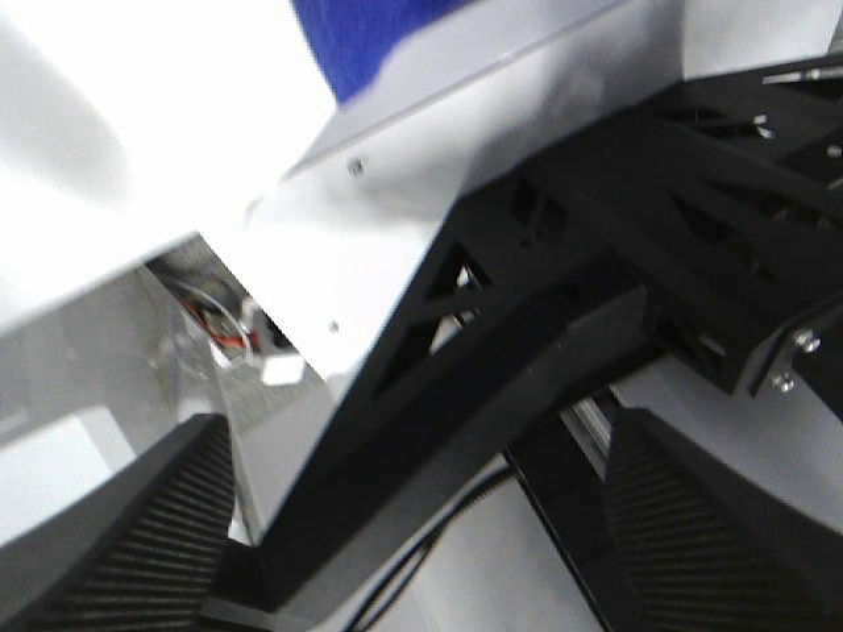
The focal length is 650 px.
**Question:** Along the gripper frame's vertical axis, how far is the blue towel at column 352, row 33 from where the gripper points?
**Answer:** 0.074 meters up.

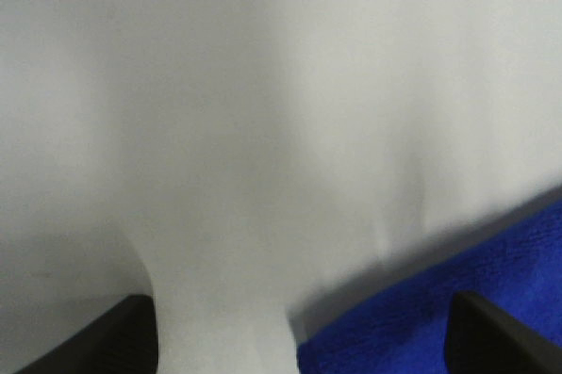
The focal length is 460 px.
**Question:** Along the gripper frame's vertical axis, how far is the blue towel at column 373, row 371 from where the gripper points?
**Answer:** 0.025 meters down.

